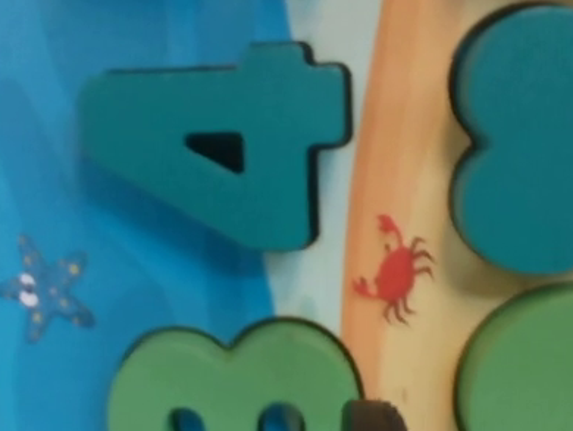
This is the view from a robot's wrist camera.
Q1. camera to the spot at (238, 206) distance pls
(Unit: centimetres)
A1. The depth is 12.6 centimetres.

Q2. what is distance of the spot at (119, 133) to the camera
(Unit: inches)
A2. That's 5.0 inches.

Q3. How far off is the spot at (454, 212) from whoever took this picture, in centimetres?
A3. 12.9 centimetres or so.

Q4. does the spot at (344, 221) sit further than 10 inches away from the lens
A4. No.

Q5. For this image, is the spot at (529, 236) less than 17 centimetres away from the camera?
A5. Yes.

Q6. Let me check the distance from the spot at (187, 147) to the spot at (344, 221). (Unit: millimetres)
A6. Estimated: 26 millimetres.

